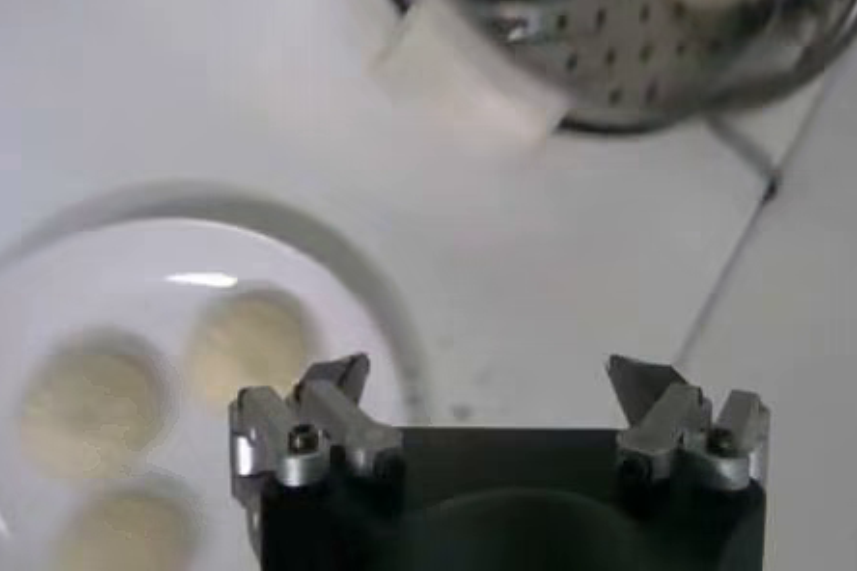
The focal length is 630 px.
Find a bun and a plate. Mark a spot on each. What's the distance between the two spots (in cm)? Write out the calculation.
Bun: at (251, 344), depth ≈ 40.4 cm
Plate: at (128, 247), depth ≈ 38.9 cm
Offset across the image ≈ 9.5 cm
Depth offset = 40.4 - 38.9 = 1.5 cm
Total distance = sqrt(offset across the image^2 + depth offset^2) = sqrt(9.5^2 + 1.5^2) = 9.6 cm
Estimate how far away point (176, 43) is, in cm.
40.4
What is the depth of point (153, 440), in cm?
38.7
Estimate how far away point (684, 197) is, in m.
0.498
